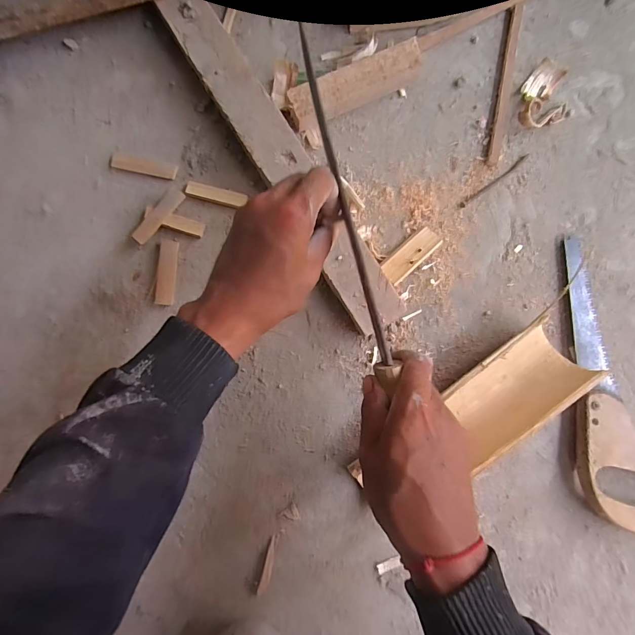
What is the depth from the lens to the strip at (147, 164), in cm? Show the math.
Edge pixels: (110, 159), (176, 173)
True span across the view ≈ 8.0 cm
Span in pixels = √((176 - 110)² + (173 - 159)²) = 67 px
Focal length ≈ 380 px
Distance from the camera = focal length · true span / span in pixels = 380 · 8.0 / 67 = 45.4 cm
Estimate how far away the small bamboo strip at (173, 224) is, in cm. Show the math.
Edge pixels: (143, 212), (204, 232)
True span across the view ≈ 7.4 cm
Span in pixels = √((204 - 143)² + (232 - 212)²) = 64 px
Distance from the camera = focal length · true span / span in pixels = 380 · 7.4 / 64 = 43.9 cm
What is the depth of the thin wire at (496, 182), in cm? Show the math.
Edge pixels: (459, 208), (529, 154)
True span across the view ≈ 10.4 cm
Span in pixels = √((529 - 459)² + (208 - 154)²) = 88 px
Distance from the camera = focal length · true span / span in pixels = 380 · 10.4 / 88 = 44.9 cm
